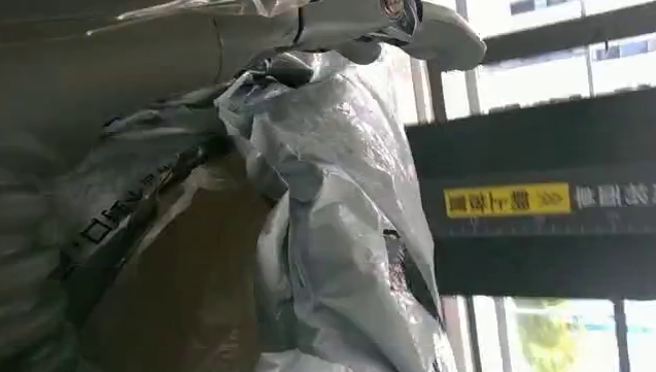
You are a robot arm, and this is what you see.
Depth to the spot at pixel (616, 223), please. Answer in m.
0.265 m
Distance, the spot at pixel (598, 163) to the spot at pixel (616, 223) (m)?
0.040 m
Say the depth of the spot at pixel (598, 163). Answer in m.
0.265 m
From where this photo was taken, how far away is the spot at pixel (655, 171) (m)?
0.248 m
Straight-line distance, the spot at pixel (655, 171) to the spot at pixel (611, 248) (m)?
0.056 m
Checking: how far is the spot at pixel (634, 147) from my camera right now (m)?
0.252 m
